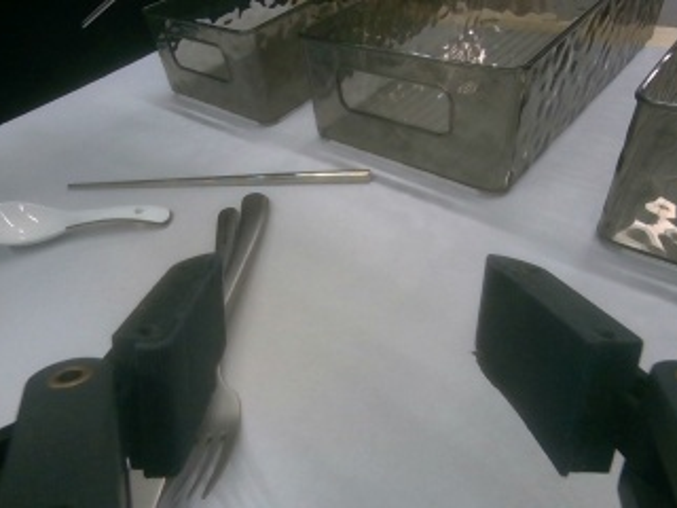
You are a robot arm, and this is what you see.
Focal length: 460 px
Q: What's the camera depth reading for pixel [235, 322], in centimetres? Round it. Say it as you would aloud.
A: Twenty-three centimetres
Q: Which is farther out, pixel [174, 481] or pixel [642, 161]?
A: Pixel [642, 161]
Q: From where this photo was taken, how far away is pixel [191, 117], in centimetres? Round it. Say it as you would aloud.
A: Forty centimetres
Q: Give me the range from the camera to pixel [358, 386]. I need it in centimetres. Round it. Say it as you would aloud.
A: Twenty centimetres
